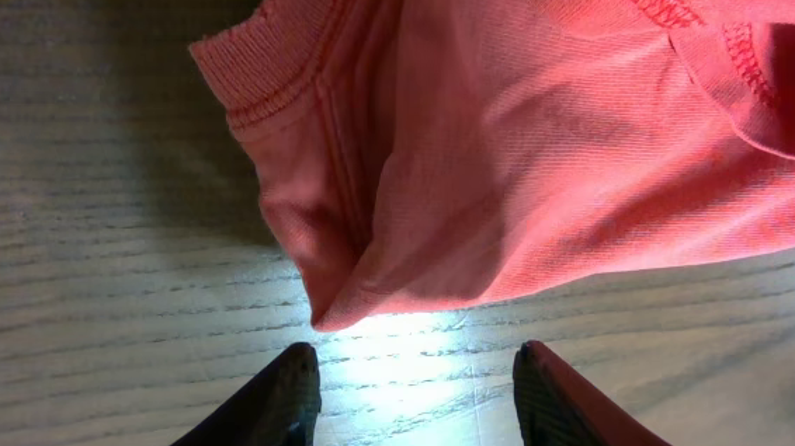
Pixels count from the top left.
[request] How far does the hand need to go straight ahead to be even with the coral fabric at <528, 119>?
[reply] 1.8 cm
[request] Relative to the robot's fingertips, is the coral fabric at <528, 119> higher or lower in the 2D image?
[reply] higher
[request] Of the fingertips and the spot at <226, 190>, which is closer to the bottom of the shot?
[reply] the fingertips
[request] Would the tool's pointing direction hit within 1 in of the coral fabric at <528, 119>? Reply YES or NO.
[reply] NO
